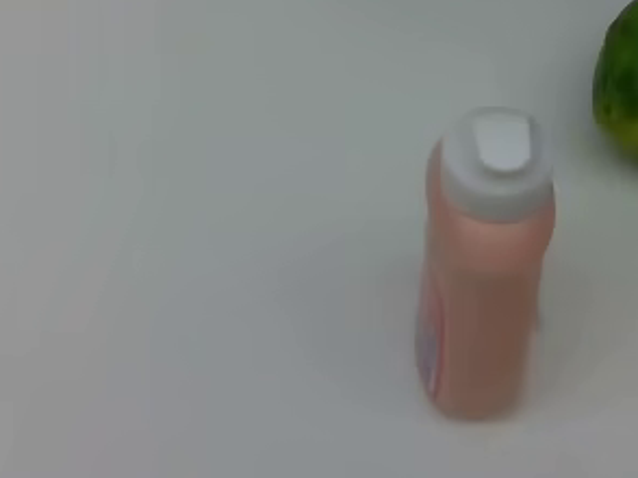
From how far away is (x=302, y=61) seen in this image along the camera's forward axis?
485 millimetres

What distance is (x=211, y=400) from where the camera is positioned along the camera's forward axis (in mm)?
407

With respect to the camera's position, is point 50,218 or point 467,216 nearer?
point 467,216

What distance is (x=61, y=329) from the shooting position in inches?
16.59

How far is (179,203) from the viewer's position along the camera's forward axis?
0.449 meters

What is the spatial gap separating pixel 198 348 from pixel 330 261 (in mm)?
53

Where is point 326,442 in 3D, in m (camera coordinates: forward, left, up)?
(0.399, -0.002, -0.060)

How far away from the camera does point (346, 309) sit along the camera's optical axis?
0.424 meters

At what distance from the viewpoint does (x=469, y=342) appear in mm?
364

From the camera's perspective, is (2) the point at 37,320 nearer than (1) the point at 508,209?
No

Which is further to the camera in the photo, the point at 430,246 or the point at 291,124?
the point at 291,124

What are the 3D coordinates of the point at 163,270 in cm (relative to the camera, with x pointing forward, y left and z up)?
(43.4, 5.1, -1.0)

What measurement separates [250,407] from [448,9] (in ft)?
0.594

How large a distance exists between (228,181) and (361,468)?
114 mm

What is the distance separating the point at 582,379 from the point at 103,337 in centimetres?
15.0

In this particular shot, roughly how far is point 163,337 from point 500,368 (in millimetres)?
109

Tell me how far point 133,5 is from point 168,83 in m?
0.043

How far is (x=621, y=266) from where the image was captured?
17.01 inches

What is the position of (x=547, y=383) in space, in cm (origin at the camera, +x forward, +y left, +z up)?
(40.8, -7.0, -4.4)

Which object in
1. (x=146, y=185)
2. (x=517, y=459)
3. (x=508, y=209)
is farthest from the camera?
(x=146, y=185)

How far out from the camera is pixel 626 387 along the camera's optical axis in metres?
0.407

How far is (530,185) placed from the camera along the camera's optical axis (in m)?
0.315

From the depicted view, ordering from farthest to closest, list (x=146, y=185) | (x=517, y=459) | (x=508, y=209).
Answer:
(x=146, y=185) → (x=517, y=459) → (x=508, y=209)
